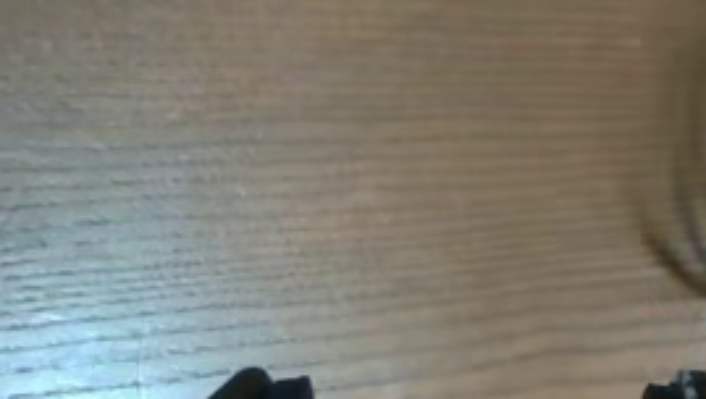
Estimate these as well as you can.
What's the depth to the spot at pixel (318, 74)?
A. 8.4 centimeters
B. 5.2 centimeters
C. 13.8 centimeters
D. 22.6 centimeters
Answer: D. 22.6 centimeters
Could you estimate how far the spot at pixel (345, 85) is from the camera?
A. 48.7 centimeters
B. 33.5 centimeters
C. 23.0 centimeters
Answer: C. 23.0 centimeters
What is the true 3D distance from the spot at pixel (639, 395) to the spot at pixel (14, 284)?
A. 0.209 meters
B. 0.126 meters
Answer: A. 0.209 meters
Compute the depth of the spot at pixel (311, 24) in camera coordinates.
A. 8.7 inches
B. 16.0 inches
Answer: A. 8.7 inches
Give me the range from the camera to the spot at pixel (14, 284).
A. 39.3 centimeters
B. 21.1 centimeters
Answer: B. 21.1 centimeters
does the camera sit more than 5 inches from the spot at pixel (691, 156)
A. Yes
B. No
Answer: A. Yes
